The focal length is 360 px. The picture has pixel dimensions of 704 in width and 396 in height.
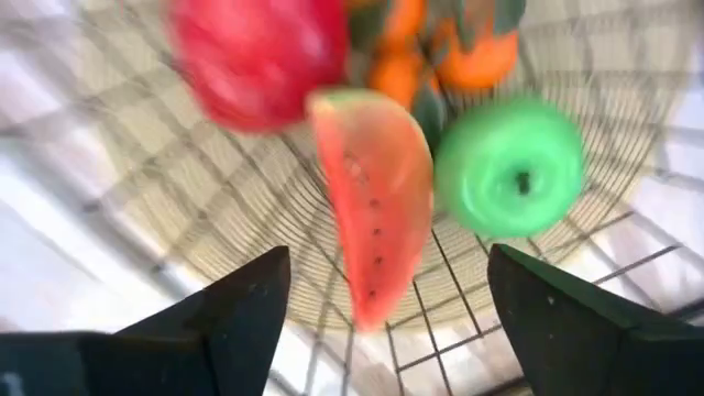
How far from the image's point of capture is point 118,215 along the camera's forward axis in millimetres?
247

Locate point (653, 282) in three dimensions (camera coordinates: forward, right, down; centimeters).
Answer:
(31.1, 26.8, 7.3)

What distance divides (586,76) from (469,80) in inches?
3.82

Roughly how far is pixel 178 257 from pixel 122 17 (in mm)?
163

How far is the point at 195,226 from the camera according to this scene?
10.00 inches

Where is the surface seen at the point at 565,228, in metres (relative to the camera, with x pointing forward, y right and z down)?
(0.275, 0.166, 0.022)

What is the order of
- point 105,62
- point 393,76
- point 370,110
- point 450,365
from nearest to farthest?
point 370,110, point 393,76, point 105,62, point 450,365

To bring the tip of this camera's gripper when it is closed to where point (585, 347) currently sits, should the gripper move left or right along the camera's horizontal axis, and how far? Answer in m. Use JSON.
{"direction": "right", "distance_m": 0.033}

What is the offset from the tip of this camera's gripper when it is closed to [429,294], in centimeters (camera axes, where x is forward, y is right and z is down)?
(19.2, 5.5, 6.2)

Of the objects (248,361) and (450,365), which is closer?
(248,361)

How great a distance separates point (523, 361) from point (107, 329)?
0.34m

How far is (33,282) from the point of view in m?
0.27

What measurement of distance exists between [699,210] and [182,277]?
0.41 meters

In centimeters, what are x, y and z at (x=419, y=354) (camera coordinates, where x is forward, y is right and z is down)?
(34.2, 6.5, 15.0)

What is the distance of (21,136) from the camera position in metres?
0.22

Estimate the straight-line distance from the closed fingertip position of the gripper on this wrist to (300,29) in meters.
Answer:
0.09

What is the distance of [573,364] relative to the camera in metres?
0.07

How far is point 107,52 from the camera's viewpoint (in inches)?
7.73

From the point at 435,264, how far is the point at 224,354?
238mm

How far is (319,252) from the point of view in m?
0.27

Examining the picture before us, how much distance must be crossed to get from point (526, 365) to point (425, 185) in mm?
94

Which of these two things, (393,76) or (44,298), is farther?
(44,298)

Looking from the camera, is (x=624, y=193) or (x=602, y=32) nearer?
(x=602, y=32)

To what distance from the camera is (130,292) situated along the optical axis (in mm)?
282

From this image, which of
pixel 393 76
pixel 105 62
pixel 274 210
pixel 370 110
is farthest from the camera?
pixel 274 210

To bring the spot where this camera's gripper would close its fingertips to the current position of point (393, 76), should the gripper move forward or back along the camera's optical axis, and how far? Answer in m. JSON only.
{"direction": "forward", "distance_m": 0.057}

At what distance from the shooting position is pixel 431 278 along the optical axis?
0.29 m
